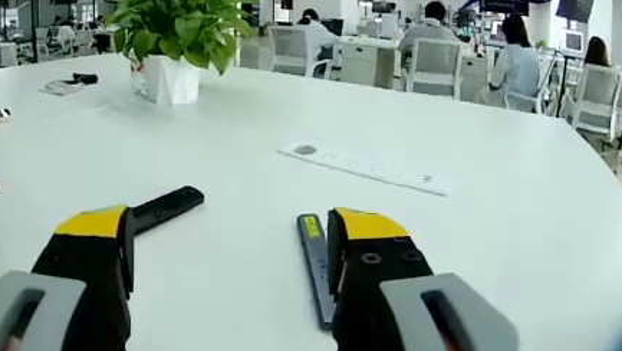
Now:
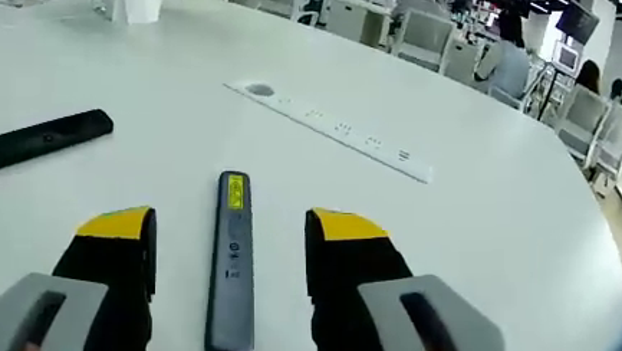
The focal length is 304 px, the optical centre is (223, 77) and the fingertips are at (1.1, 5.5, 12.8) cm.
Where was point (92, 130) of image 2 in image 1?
[188, 203]
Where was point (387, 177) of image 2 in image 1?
[417, 199]
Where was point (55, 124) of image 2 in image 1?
[158, 202]
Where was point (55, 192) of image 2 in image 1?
[176, 256]
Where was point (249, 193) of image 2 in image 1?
[320, 225]
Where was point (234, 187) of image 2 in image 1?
[310, 224]
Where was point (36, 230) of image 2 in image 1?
[172, 292]
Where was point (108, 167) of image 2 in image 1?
[211, 229]
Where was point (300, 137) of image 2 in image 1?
[346, 181]
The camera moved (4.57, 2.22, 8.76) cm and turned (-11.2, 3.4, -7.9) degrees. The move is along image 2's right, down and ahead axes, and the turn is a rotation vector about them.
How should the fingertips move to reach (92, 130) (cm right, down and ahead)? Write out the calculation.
Same point in image 1: (188, 203)
Lens distortion: too large to triangulate
Estimated depth ~ 25.6 cm
Right of the camera ~ -12.0 cm
Down from the camera ~ 4.8 cm
Offset = (right, down, depth) - fingertips = (-12.0, 4.8, 25.6) - (1.1, 5.5, 12.8) = (-13.1, -0.7, 12.8) cm
Between the fingers? no
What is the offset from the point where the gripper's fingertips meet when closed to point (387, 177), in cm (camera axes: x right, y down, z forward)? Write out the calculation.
Same point in image 1: (417, 199)
Lens distortion: too large to triangulate
Estimated depth ~ 26.8 cm
Right of the camera ~ 16.8 cm
Down from the camera ~ 10.3 cm
Offset = (right, down, depth) - fingertips = (16.8, 10.3, 26.8) - (1.1, 5.5, 12.8) = (15.7, 4.8, 14.0) cm
Between the fingers? no
